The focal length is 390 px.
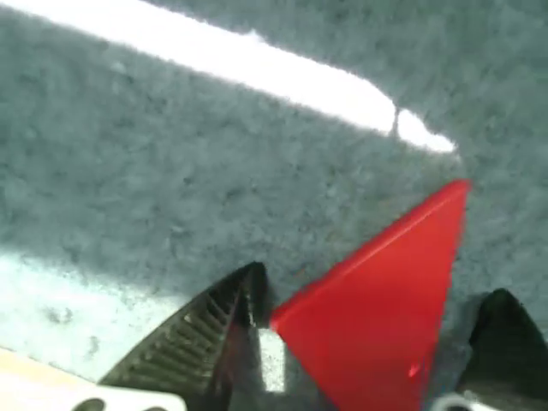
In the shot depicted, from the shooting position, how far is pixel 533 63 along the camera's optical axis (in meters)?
0.110

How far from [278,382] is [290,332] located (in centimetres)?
2.3

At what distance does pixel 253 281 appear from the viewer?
110 mm

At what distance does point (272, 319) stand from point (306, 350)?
13mm

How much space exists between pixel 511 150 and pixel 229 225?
0.282 feet

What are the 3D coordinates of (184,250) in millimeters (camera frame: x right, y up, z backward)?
(-30, -13, -116)

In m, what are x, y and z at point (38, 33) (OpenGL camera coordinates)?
(-0.067, 0.047, -0.105)

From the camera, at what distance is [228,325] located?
9.6 cm

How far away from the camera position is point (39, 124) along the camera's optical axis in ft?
0.356

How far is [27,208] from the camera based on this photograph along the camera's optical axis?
0.368 ft

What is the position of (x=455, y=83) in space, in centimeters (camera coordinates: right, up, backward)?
(4.9, 3.5, -11.0)

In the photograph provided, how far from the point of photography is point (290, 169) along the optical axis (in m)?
0.113

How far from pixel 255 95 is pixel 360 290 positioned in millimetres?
62

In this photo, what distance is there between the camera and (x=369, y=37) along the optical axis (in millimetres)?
107

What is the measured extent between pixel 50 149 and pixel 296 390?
0.104 meters

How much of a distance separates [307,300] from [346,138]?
0.048 meters

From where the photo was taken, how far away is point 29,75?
0.107 meters

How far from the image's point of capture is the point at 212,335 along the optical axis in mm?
93
